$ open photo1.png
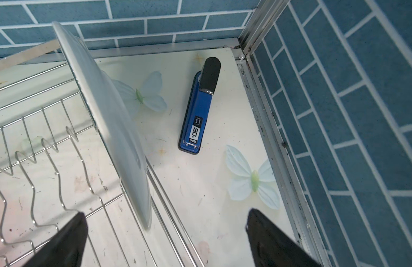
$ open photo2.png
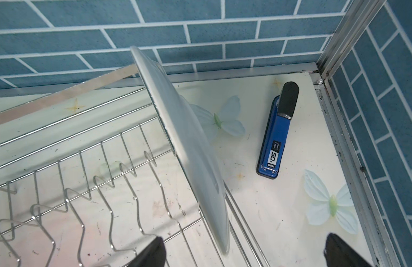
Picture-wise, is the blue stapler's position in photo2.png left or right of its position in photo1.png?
right
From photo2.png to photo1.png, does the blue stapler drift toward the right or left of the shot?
left
